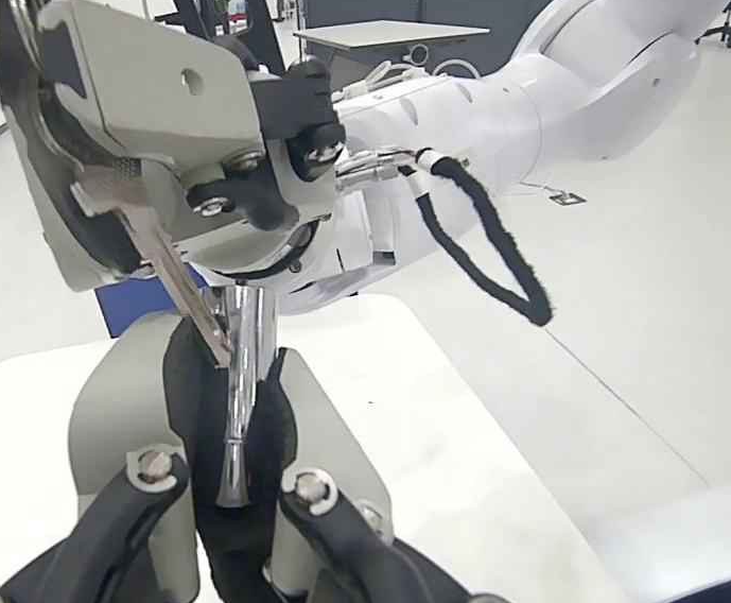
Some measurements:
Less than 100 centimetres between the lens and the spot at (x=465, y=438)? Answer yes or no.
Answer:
yes
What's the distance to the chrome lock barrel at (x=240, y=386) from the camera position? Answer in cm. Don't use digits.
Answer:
eleven centimetres
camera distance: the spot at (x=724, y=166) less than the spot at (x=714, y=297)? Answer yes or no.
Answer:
no
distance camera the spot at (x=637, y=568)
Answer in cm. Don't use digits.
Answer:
sixty-eight centimetres
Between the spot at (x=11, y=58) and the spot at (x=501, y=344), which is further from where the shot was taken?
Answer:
the spot at (x=501, y=344)
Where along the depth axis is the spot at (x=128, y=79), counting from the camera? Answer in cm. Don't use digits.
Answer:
eight centimetres
